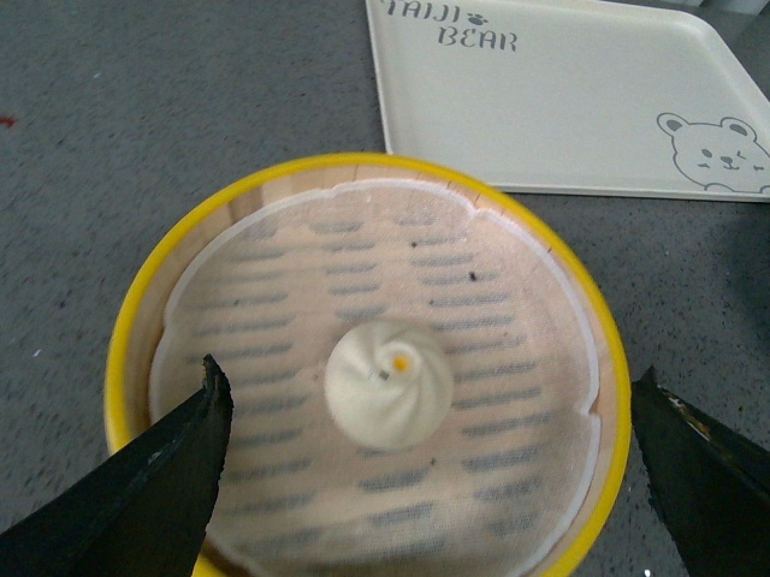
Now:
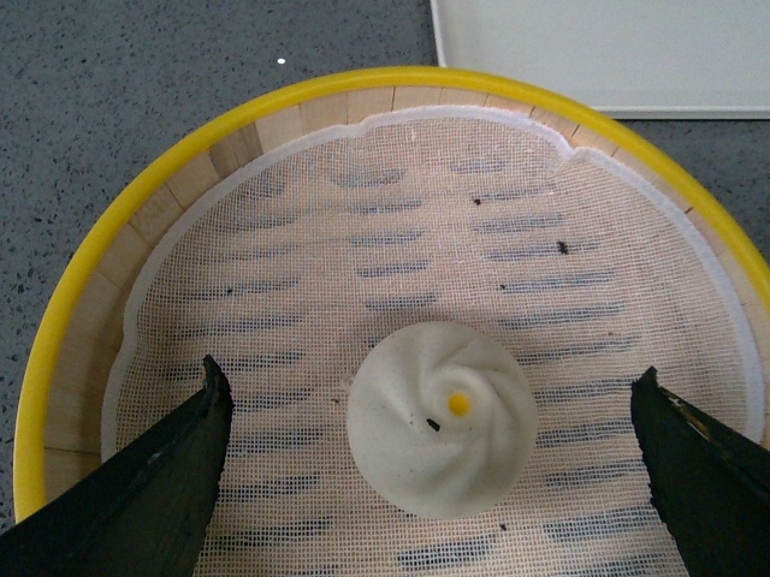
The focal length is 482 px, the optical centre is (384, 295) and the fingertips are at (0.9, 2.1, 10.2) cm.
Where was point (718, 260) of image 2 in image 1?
[568, 282]
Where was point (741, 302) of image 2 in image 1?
[583, 308]
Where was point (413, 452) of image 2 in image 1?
[370, 396]
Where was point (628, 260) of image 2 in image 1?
[516, 285]
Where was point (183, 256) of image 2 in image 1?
[203, 277]
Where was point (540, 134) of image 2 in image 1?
[455, 199]
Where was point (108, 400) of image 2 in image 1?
[153, 375]
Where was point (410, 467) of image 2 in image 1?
[369, 405]
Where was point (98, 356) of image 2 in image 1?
[148, 341]
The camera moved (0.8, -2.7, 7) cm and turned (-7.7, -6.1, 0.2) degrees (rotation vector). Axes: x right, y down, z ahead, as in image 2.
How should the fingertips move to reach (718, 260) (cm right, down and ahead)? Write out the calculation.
Match in image 1: (568, 282)
Lens distortion: small
With the camera's turn undone = (568, 282) rotated by (7.7, 6.1, -0.2) degrees = (632, 213)
Parallax in x = 632 - 718 = -86 px
Pixels from centre = 632 - 384 = 248 px
Depth = (focal length * move right - pixels from centre * move ahead) / parallax = (482 * 0.8 - 248 * 7) / (-86) = (385.6 - 1736) / (-86) = -1350.4 / (-86) = 15.7 cm
Right of the camera = (x - centre x) * depth / focal length = (718 - 384) * 15.7 / 482 = 10.9 cm
Down from the camera = (y - centre y) * depth / focal length = (260 - 295) * 15.7 / 482 = -1.1 cm
Offset = (right, down, depth) - fingertips = (10.9, -1.1, 15.7) - (0.9, 2.1, 10.2) = (10.0, -3.2, 5.5) cm
If I closed now, would that point be between the fingertips? no
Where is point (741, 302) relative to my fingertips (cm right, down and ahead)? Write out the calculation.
Match in image 1: (583, 308)
Lens distortion: small
With the camera's turn undone = (583, 308) rotated by (7.7, 6.1, -0.2) degrees = (647, 241)
Parallax in x = 647 - 741 = -94 px
Pixels from centre = 647 - 384 = 263 px
Depth = (focal length * move right - pixels from centre * move ahead) / parallax = (482 * 0.8 - 263 * 7) / (-94) = (385.6 - 1841) / (-94) = -1455.4 / (-94) = 15.5 cm
Right of the camera ≈ 11.7 cm
Down from the camera ≈ 0.2 cm
Offset = (right, down, depth) - fingertips = (11.7, 0.2, 15.5) - (0.9, 2.1, 10.2) = (10.8, -1.9, 5.3) cm
If I closed now, would that point be between the fingertips? no
